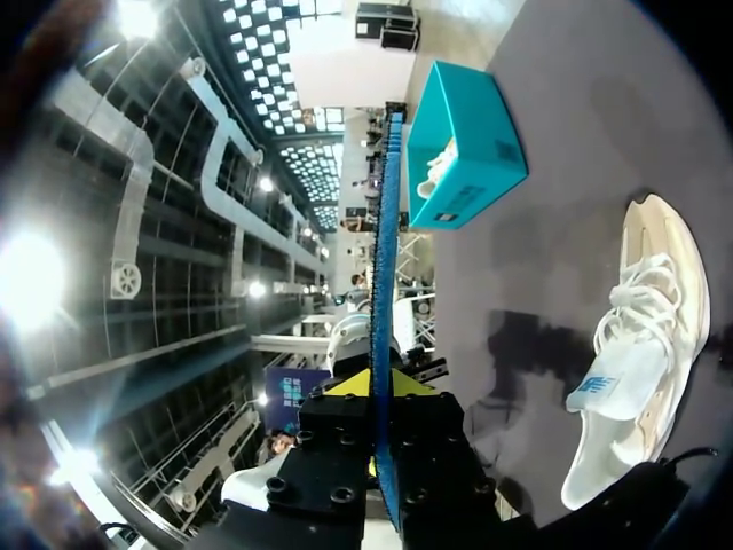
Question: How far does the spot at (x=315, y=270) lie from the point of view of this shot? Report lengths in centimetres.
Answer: 775.7

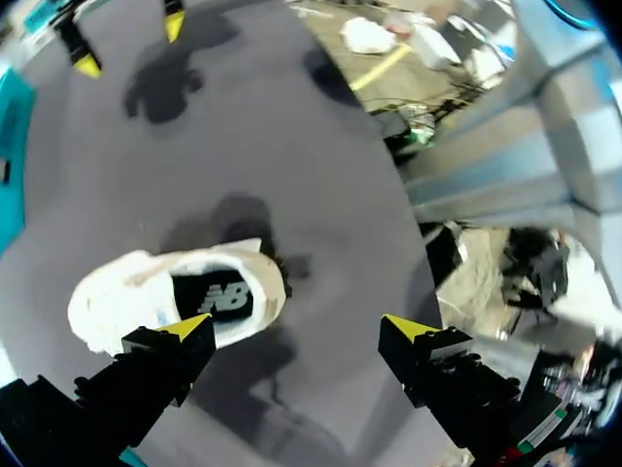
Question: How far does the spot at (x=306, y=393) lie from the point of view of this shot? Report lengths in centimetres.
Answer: 27.8

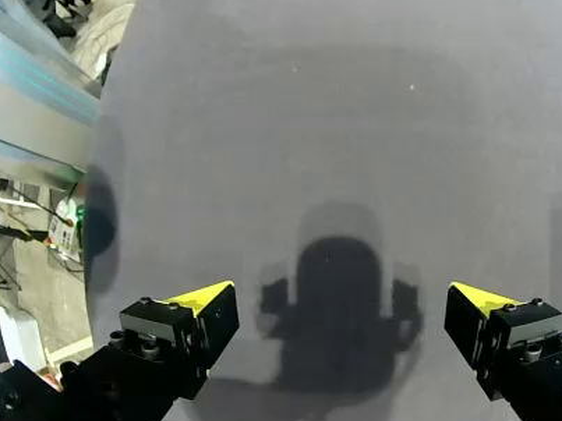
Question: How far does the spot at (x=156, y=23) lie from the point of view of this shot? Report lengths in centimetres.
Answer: 30.1

